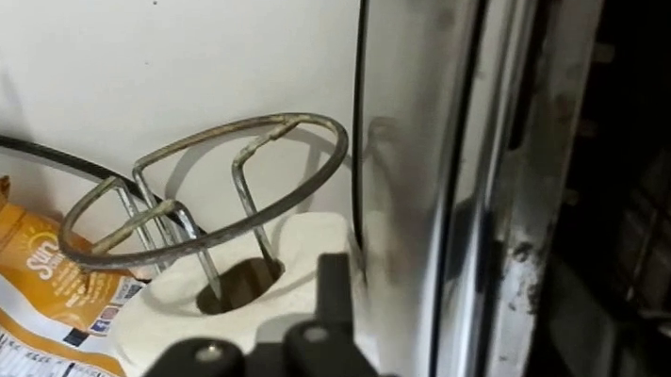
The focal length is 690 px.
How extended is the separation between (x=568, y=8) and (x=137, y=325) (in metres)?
0.231

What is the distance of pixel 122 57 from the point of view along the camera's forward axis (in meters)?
0.331

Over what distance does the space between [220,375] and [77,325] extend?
268 millimetres

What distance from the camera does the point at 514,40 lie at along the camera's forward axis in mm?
140

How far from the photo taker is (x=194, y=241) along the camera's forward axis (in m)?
0.235

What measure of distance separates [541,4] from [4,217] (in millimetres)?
277

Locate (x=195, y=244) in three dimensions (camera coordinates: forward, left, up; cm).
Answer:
(23.5, 4.8, -1.9)

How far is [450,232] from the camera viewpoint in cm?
15.7

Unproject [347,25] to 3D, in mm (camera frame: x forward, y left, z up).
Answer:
(320, -5, 74)

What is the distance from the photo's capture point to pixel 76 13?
32.4 centimetres

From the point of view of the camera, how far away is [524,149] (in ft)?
0.491

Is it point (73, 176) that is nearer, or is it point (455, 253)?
point (455, 253)

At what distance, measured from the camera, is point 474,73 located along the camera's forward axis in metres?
0.144

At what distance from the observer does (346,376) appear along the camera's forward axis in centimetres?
10.8

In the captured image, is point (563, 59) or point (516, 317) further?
point (516, 317)

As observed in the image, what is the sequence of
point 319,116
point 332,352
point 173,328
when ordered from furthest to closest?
point 319,116 → point 173,328 → point 332,352

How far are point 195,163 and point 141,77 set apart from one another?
49 millimetres

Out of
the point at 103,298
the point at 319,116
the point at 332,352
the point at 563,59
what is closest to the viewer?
the point at 332,352

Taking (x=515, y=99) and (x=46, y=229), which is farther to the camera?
(x=46, y=229)

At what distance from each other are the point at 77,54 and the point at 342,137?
0.467 ft

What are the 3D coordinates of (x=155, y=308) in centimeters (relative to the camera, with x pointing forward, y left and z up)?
(30.4, 8.0, -5.4)

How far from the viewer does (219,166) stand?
13.76 inches

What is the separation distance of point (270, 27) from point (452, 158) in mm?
192
